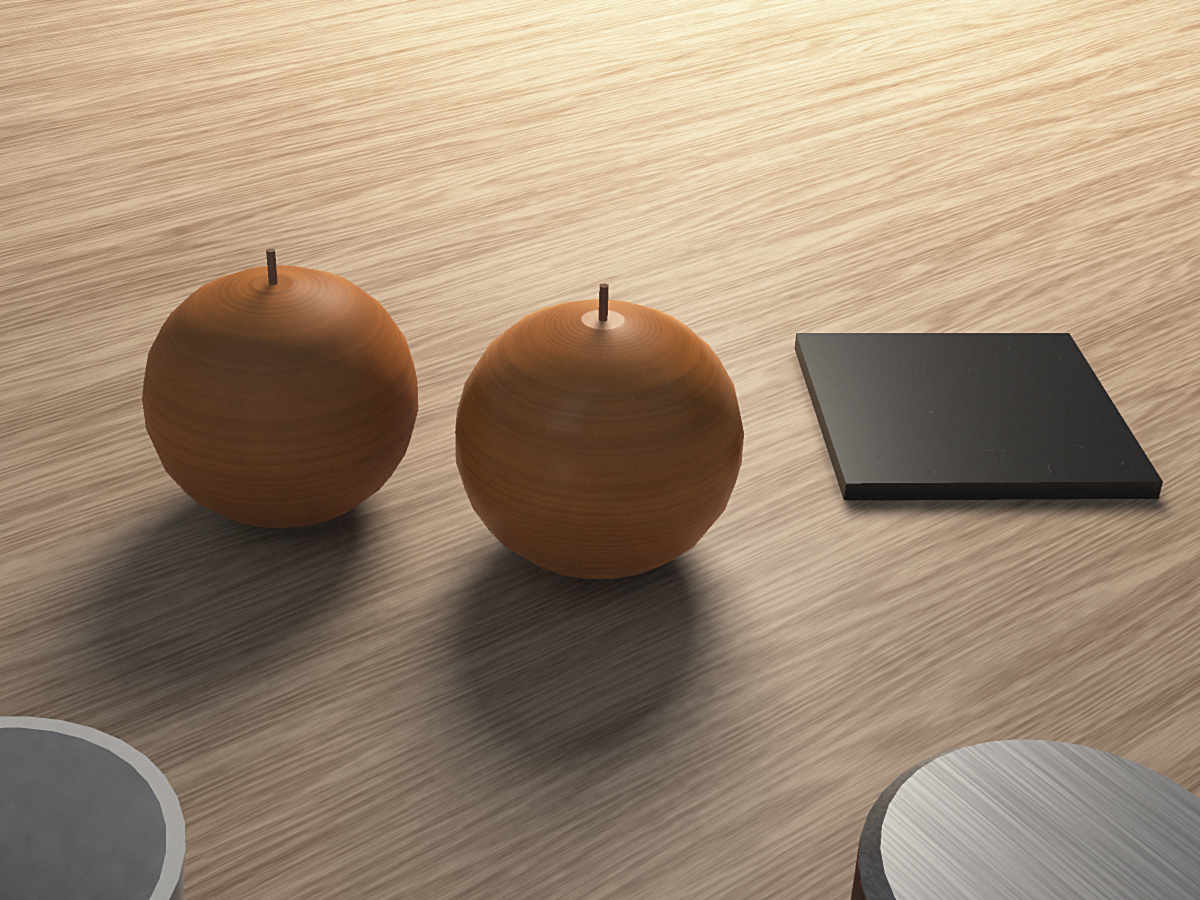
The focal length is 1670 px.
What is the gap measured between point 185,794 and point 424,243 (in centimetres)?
31.8

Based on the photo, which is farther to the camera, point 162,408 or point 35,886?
point 162,408

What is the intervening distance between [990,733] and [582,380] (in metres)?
0.14

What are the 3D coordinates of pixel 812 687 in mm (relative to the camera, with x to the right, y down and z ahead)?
(56, 62, 440)

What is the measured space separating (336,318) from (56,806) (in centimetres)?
19.6

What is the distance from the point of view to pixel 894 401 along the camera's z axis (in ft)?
1.83

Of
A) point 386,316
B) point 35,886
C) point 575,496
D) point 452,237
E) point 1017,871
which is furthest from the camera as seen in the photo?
point 452,237

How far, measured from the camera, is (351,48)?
873 mm

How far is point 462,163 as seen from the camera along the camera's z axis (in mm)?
743

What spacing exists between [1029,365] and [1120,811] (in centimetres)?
25.6

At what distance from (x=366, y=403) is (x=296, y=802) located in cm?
11.6

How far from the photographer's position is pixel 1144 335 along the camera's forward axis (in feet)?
2.03

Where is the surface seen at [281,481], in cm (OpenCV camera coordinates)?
(-8.7, 0.9, 46.0)

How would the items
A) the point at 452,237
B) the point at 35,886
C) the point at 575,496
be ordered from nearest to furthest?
1. the point at 35,886
2. the point at 575,496
3. the point at 452,237

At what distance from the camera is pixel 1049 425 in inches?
21.57

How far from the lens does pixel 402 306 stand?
0.62 m

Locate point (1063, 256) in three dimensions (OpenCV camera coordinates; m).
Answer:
(0.187, -0.078, 0.677)

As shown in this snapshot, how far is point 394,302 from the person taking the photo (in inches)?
24.59

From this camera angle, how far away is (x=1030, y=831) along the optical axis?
348mm

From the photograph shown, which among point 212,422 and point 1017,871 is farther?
point 212,422

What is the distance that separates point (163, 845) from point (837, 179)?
0.53 meters

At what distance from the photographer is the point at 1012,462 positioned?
527 millimetres

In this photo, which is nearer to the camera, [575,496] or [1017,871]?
[1017,871]
